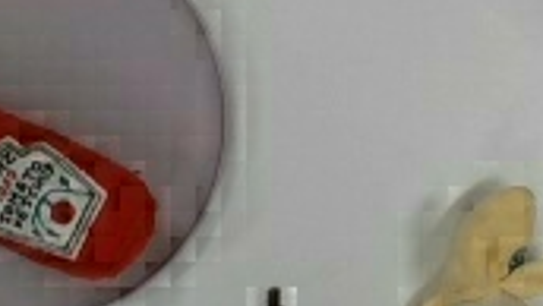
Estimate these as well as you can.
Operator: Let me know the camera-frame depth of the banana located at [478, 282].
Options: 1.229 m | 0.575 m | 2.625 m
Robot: 0.575 m
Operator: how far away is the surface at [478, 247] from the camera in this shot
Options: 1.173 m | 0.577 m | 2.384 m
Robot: 0.577 m
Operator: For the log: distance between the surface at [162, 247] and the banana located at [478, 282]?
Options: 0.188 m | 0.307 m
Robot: 0.188 m
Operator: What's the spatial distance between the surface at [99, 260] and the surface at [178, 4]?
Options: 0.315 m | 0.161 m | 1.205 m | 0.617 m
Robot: 0.161 m
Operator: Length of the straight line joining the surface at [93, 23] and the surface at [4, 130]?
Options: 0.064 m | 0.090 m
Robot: 0.090 m
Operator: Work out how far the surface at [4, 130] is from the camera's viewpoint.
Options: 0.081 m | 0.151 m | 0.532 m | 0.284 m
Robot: 0.532 m
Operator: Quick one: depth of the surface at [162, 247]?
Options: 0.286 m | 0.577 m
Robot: 0.577 m
